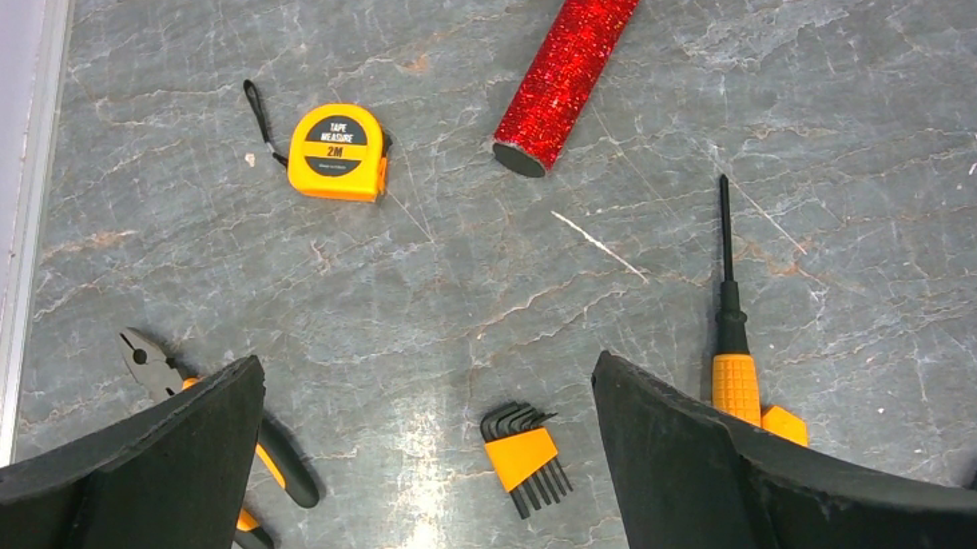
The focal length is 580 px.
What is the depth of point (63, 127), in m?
0.407
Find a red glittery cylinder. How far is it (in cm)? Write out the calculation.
Position in the image: (535, 150)
Opposite edges: (538, 52), (595, 81)
Span in the image = √((595 - 538)² + (81 - 52)²) = 64 px
Physical span ≈ 3.7 cm
Distance = focal length · physical span / span in the image = 580 · 3.7 / 64 = 33.5 cm
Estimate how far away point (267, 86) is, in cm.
39.0
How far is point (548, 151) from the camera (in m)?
0.324
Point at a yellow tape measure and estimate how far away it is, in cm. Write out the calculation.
Position in the image: (334, 164)
Opposite edges: (301, 192), (320, 108)
Span in the image = √((320 - 301)² + (192 - 108)²) = 86 px
Physical span ≈ 5.5 cm
Distance = focal length · physical span / span in the image = 580 · 5.5 / 86 = 37.1 cm
